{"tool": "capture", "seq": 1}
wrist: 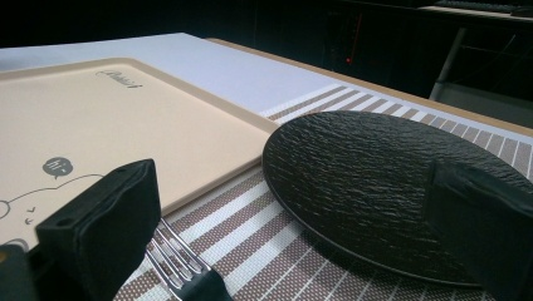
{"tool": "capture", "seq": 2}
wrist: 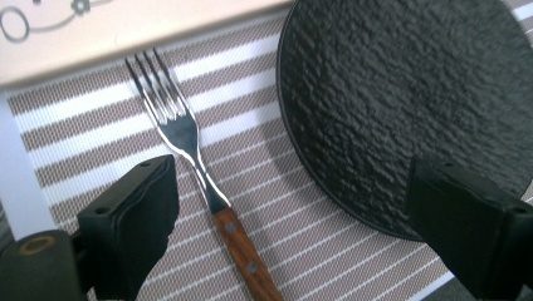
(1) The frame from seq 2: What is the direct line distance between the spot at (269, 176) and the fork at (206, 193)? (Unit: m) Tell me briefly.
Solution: approx 0.042 m
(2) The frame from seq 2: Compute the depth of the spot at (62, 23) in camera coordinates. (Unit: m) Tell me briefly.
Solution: The depth is 0.167 m.
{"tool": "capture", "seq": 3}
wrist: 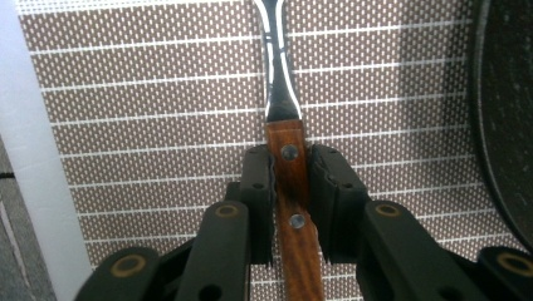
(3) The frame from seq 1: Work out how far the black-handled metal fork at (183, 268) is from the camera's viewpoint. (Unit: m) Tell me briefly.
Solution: Maybe 0.157 m.
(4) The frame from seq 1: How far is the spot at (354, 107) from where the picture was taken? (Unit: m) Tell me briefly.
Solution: It's 0.374 m away.
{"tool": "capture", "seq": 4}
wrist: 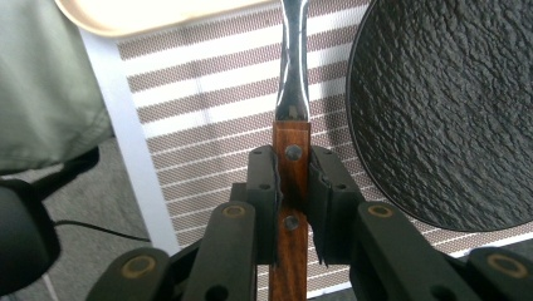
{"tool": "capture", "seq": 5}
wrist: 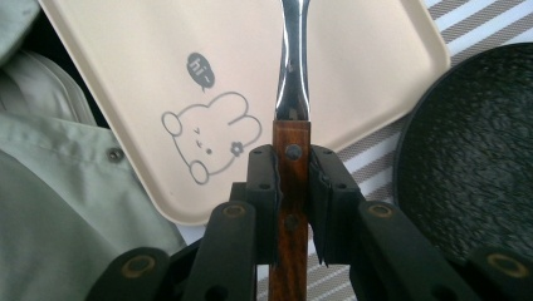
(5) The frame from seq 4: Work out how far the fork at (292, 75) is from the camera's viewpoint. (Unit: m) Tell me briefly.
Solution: Maybe 0.097 m.
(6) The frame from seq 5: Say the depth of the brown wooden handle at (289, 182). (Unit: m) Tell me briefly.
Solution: About 0.095 m from the camera.
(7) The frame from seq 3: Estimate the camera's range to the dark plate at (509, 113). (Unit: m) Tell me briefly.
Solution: About 0.088 m from the camera.
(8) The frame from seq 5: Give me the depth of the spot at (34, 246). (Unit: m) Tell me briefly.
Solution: About 0.235 m.
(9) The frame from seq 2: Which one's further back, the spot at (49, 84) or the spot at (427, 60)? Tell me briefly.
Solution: The spot at (427, 60), it's more distant.
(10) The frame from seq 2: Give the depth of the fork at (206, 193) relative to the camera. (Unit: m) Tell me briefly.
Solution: About 0.171 m from the camera.
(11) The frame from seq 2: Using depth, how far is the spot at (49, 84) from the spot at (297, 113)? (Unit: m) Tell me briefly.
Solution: 0.150 m or so.
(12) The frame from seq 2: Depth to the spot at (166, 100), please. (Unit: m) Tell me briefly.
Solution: It's about 0.175 m away.
